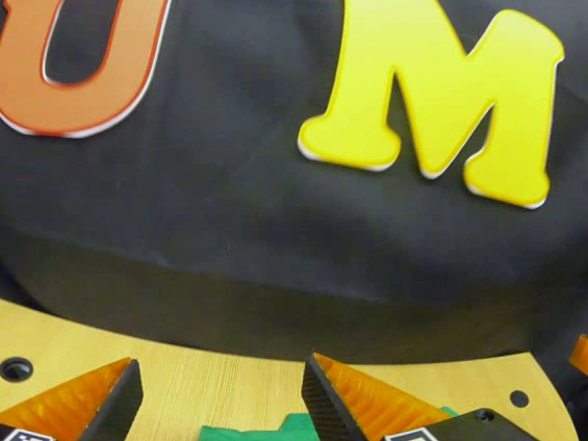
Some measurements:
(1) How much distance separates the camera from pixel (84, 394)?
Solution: I'd estimate 8.5 centimeters.
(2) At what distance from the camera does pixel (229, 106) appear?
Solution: Somewhere near 38.4 centimeters.
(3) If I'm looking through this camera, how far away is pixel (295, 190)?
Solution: 41.7 centimeters or so.
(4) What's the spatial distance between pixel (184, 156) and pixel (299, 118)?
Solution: Estimated: 15.2 centimeters.
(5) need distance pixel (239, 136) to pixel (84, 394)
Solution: It comes to 35.8 centimeters.
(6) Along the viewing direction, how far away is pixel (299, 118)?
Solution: It's about 39.4 centimeters away.
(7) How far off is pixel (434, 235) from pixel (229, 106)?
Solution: 35.1 centimeters or so.
